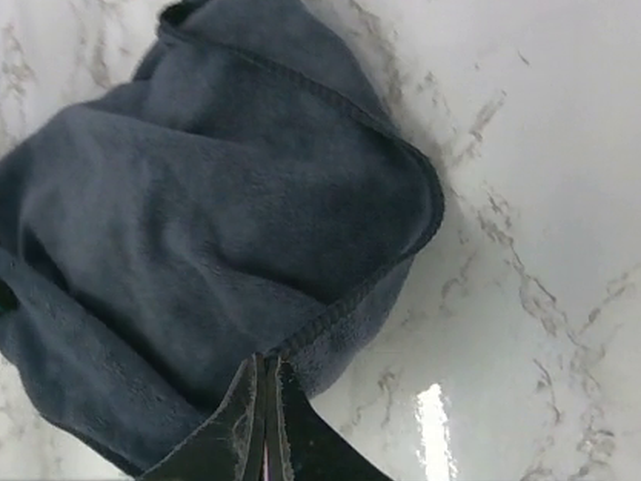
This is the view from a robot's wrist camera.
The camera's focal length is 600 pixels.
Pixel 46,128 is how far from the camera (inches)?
Approximately 12.9 inches.
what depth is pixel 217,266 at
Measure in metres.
Around 0.246 metres.
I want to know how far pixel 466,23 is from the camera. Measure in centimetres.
The camera is 24.2 centimetres from pixel 466,23.
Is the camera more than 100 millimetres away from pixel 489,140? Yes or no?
Yes.
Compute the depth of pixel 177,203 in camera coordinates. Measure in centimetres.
24.9 centimetres.
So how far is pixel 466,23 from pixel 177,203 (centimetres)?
Roughly 13.4 centimetres in a straight line.
